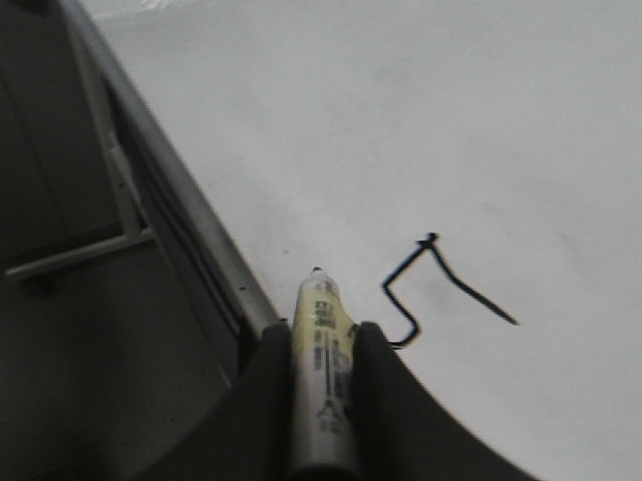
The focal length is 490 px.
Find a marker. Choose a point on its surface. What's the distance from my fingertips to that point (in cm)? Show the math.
Where the fingertips would meet: at (327, 363), depth ≈ 11.7 cm
Marker: at (322, 440), depth ≈ 8.1 cm
Ahead = object depth − fingertip depth = 8.1 − 11.7 = -3.6 cm
Right of the fingertips ≈ -0.1 cm
Down from the fingertips ≈ 0.3 cm
Total distance = √(ahead² + right² + down²) = √((-3.6)² + (-0.1)² + 0.3²) = 3.6 cm
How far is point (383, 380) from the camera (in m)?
0.087
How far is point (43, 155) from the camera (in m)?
1.002
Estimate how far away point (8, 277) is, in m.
1.249
